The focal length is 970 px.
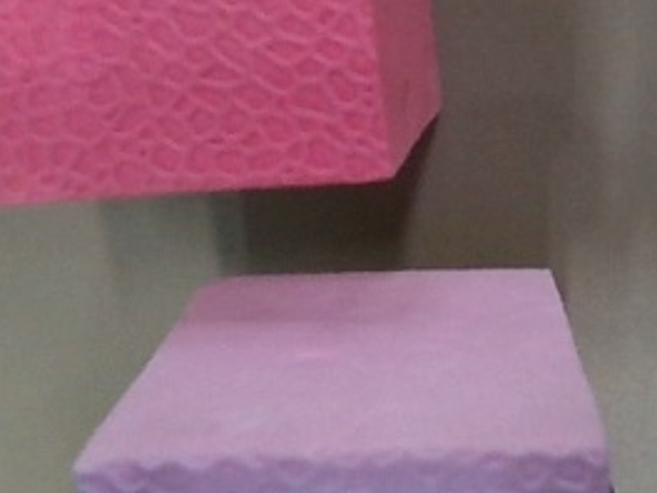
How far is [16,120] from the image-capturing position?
13.3cm

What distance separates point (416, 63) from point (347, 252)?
55 millimetres

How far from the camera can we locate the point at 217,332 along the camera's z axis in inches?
5.78

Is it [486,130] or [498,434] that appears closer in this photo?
[498,434]

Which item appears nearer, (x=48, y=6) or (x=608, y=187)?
(x=48, y=6)

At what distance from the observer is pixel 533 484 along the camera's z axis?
0.108 metres

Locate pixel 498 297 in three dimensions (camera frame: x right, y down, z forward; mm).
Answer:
(27, 8, 152)

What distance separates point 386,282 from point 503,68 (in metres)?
0.047

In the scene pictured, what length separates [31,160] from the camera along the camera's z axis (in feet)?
0.441

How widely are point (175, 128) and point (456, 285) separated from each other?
0.055 meters

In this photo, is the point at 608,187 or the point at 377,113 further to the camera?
the point at 608,187

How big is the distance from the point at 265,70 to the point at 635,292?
9.0 centimetres

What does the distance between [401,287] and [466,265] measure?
33 millimetres

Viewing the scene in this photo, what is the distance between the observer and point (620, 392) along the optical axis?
0.601ft

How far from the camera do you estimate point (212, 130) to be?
127mm

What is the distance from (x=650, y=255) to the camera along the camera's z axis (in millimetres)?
174

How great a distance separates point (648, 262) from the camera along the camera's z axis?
0.175 meters

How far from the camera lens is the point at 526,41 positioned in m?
0.172

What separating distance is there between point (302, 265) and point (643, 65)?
0.259 ft

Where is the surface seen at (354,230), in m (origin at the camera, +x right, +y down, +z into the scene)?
(0.006, -0.004, 0.194)

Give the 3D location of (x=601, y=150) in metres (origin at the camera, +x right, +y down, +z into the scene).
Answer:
(0.050, -0.018, 0.172)
